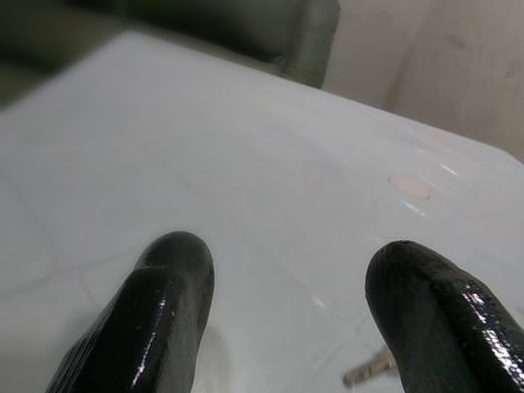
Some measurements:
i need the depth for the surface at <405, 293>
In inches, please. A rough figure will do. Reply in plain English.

In camera coordinates, the surface at <405, 293> has a depth of 3 inches.

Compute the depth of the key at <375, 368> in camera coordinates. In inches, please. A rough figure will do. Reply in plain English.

The key at <375, 368> appears at a camera distance of 9 inches.

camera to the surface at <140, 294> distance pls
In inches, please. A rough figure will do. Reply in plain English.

In camera coordinates, the surface at <140, 294> has a depth of 3 inches.

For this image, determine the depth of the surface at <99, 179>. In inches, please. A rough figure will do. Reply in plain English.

The surface at <99, 179> lies at roughly 12 inches from the camera.

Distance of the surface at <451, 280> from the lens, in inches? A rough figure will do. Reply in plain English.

The estimated depth of the surface at <451, 280> from the camera is 3 inches.

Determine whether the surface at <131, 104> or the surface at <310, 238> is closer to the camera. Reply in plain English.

Looking at the surface at <131, 104> and the surface at <310, 238>, the camera sits closer to the surface at <310, 238>.

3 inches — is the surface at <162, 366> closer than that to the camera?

yep

